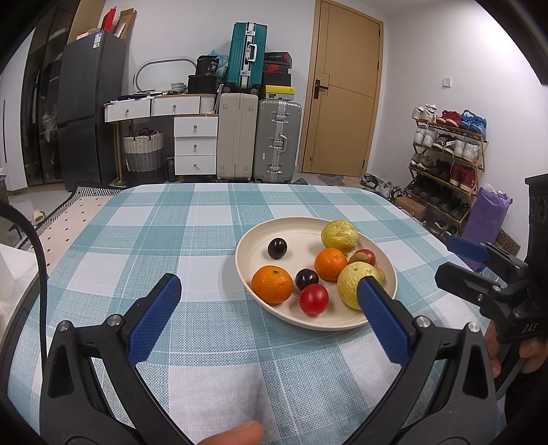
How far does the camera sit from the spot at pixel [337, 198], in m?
0.56
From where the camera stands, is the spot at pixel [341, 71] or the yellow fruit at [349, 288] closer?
yellow fruit at [349, 288]
